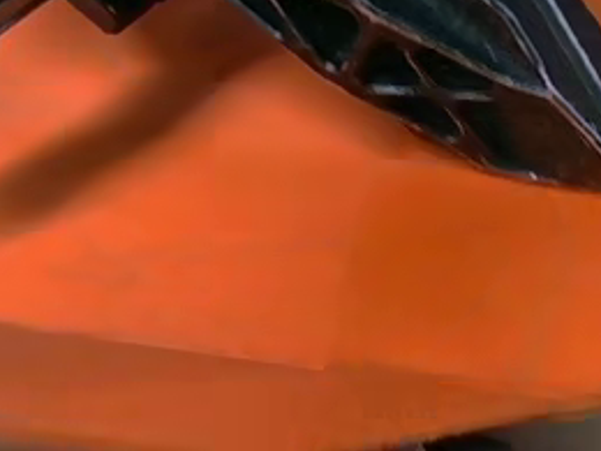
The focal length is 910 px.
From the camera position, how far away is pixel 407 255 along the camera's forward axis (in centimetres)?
11.6

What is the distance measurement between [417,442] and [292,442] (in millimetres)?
14

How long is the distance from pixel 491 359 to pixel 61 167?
0.228 ft

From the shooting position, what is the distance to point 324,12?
0.13 metres

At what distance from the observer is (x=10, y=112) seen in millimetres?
147

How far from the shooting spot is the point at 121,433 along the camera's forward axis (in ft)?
0.30

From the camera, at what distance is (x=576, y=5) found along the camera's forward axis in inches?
4.79

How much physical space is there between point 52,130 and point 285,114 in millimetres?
35

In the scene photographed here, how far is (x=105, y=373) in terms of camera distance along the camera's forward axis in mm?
102

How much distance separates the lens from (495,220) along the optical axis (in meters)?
0.12

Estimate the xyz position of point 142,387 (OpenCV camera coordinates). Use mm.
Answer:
(-17, 18, 100)

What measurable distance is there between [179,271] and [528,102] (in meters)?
0.05

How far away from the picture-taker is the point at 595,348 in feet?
0.33

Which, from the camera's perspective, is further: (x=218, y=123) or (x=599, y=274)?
(x=218, y=123)

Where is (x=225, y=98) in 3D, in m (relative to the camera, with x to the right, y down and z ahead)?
(-0.011, -0.019, 0.145)

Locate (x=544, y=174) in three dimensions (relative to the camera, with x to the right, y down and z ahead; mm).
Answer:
(35, -7, 129)

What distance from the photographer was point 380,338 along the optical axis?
0.11 metres

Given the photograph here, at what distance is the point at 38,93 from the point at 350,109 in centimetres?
5.0

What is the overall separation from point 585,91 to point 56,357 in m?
0.07
